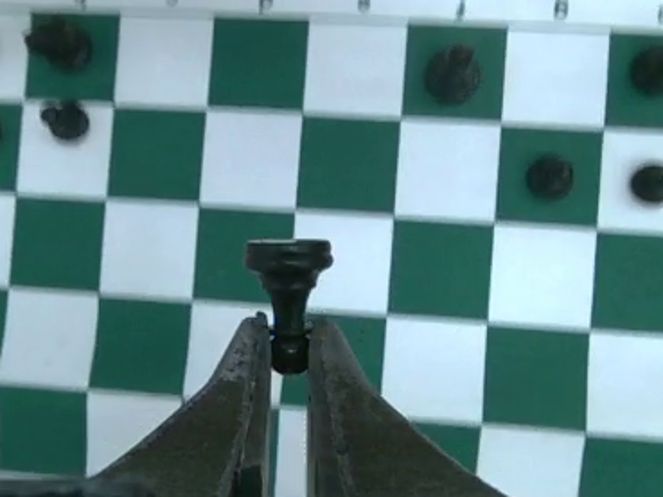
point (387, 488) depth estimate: 7.4 cm
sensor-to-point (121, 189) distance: 29.9 cm
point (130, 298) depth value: 29.8 cm
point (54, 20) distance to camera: 28.6 cm
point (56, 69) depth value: 30.2 cm
